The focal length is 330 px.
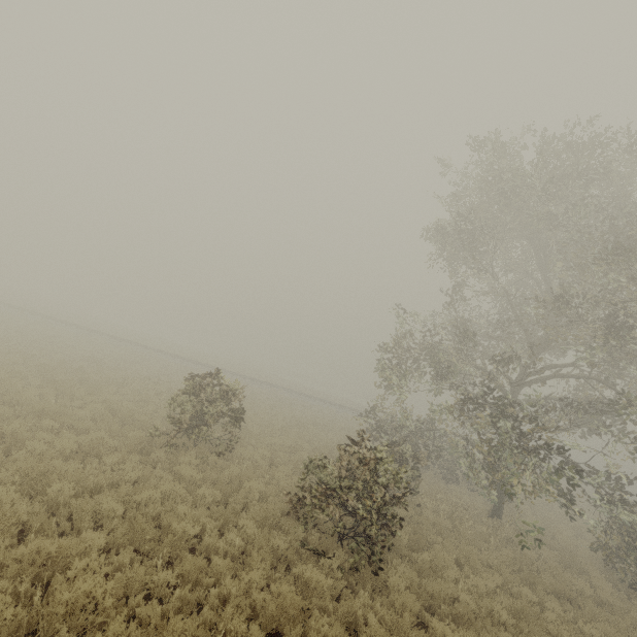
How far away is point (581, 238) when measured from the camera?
1327 centimetres

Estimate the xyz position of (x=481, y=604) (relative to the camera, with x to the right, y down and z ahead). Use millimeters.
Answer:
(3933, 6897, 7976)

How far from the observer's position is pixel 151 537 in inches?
265

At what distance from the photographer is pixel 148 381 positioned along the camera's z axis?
1935cm

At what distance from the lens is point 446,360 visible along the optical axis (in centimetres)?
1753

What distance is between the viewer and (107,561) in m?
5.90

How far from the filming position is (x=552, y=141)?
15.6 meters

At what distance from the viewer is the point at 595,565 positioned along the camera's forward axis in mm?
14037

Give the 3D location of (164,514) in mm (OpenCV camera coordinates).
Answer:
(-3736, 4771, 8020)

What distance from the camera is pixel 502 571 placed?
33.2 feet

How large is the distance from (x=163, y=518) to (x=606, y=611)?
13.9m

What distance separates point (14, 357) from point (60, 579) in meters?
15.7

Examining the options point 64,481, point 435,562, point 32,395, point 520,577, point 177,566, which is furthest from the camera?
point 32,395

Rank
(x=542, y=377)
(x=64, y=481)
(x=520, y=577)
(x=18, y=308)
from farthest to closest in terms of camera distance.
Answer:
(x=18, y=308) → (x=542, y=377) → (x=520, y=577) → (x=64, y=481)

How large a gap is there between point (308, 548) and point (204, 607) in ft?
10.4

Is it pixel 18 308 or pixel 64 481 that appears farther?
pixel 18 308

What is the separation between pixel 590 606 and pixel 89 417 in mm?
17350

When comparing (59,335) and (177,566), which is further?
(59,335)

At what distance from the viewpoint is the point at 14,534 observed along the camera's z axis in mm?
6004

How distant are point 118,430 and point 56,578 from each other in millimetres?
7144

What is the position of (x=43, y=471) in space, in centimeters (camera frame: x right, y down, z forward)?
(-666, 372, 801)

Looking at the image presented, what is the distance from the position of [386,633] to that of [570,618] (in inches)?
283

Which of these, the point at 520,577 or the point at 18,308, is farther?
the point at 18,308
